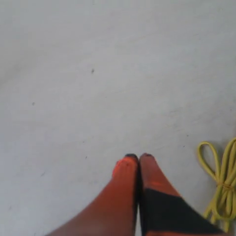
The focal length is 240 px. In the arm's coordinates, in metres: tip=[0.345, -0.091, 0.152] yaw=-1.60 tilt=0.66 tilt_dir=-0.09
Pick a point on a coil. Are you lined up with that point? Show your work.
Coil: at (227, 169)
Where the gripper would land if lowered vertically: (131, 177)
Offset right in the image ≈ 0.107 m
Offset up in the image ≈ 0.009 m
Image right, in the arm's axes = (cos(yaw), sin(yaw)) = (cos(-1.60), sin(-1.60)) = (-0.029, -1.000)
Image up, in the arm's axes = (-sin(yaw), cos(yaw)) = (1.000, -0.029)
Move = offset right × image right + offset up × image up = 0.107 × (-0.029, -1.000) + 0.009 × (1.000, -0.029) = (0.006, -0.107) m
New position = tip + move = (0.345, -0.091) + (0.006, -0.107) = (0.351, -0.198) m
Distance to move = √(0.006² + (-0.107)²) = 0.107 m
Lined up (within 0.02 m)? 0.107 ≥ 0.02, so no
